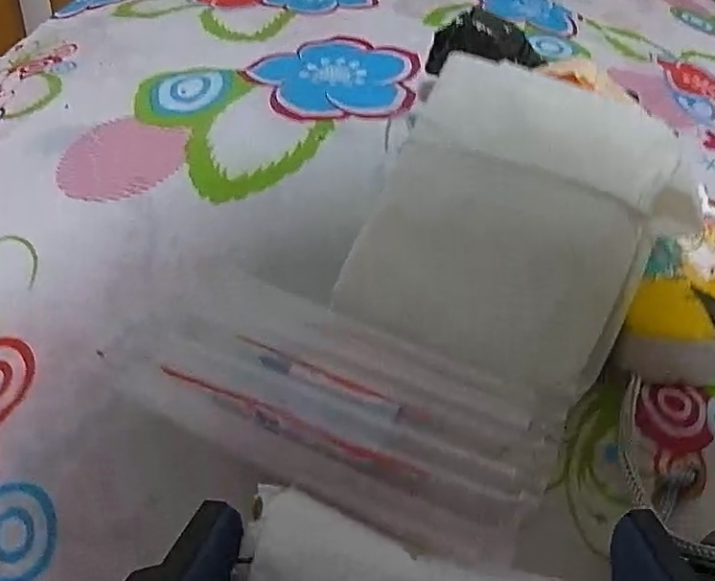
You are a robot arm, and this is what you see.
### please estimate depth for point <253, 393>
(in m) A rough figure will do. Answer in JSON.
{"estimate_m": 0.12}

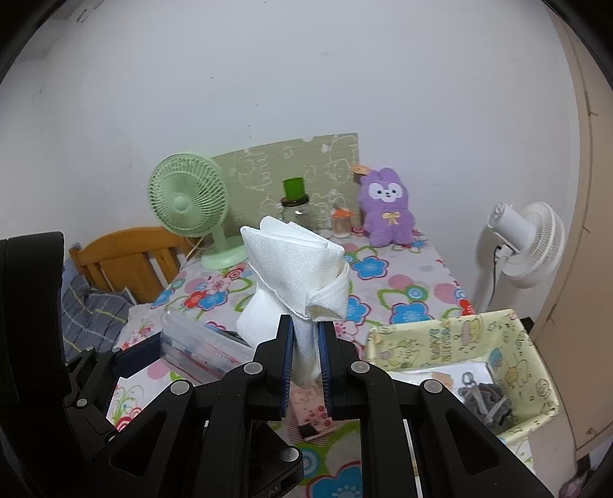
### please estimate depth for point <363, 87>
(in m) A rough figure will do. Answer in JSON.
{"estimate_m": 0.50}

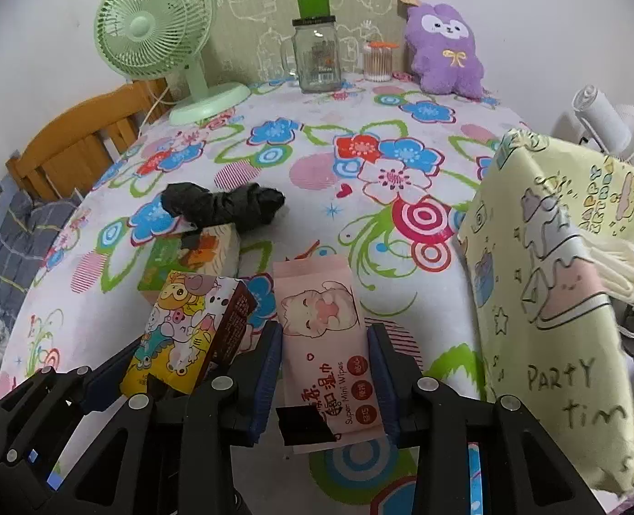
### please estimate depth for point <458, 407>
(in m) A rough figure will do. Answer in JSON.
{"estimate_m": 0.06}

